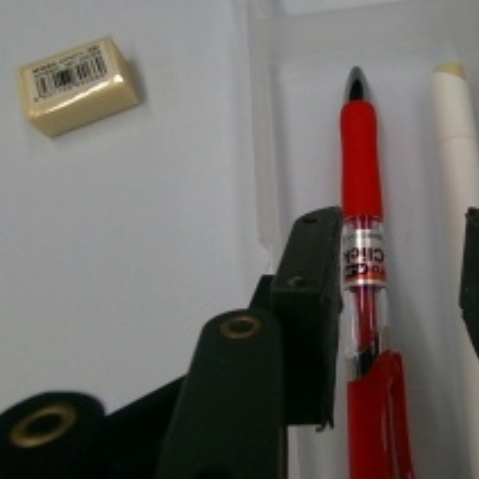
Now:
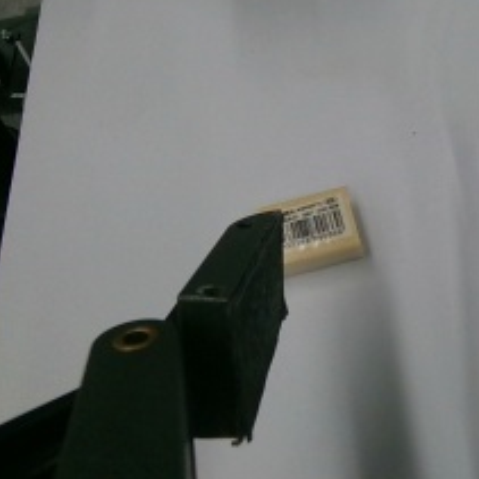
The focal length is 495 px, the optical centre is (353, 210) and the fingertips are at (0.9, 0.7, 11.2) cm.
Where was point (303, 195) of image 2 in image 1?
[65, 49]
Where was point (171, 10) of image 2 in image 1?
out of view
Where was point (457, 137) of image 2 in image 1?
out of view
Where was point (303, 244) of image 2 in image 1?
[64, 91]
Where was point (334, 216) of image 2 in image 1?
[96, 62]
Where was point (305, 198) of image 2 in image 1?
[68, 51]
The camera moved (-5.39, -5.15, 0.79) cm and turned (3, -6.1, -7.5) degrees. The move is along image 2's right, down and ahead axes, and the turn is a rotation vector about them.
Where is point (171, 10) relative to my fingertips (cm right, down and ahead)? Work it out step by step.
Match in image 1: out of view, so can't triangulate
Estimated depth ≈ 23.3 cm
Right of the camera = (x - centre x) * depth / focal length = (171 - 353) * 23.3 / 495 = -8.6 cm
Down from the camera = (y - centre y) * depth / focal length = (10 - 210) * 23.3 / 495 = -9.4 cm
Offset = (right, down, depth) - fingertips = (-8.6, -9.4, 23.3) - (0.9, 0.7, 11.2) = (-9.5, -10.1, 12.1) cm
Between the fingers? no
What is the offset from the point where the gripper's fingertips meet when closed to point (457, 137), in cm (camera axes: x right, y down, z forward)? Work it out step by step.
Match in image 1: out of view, so can't triangulate
Estimated depth ≈ 18.8 cm
Right of the camera = (x - centre x) * depth / focal length = (457 - 353) * 18.8 / 495 = 3.9 cm
Down from the camera = (y - centre y) * depth / focal length = (137 - 210) * 18.8 / 495 = -2.8 cm
Offset = (right, down, depth) - fingertips = (3.9, -2.8, 18.8) - (0.9, 0.7, 11.2) = (3.0, -3.5, 7.6) cm
Between the fingers? no
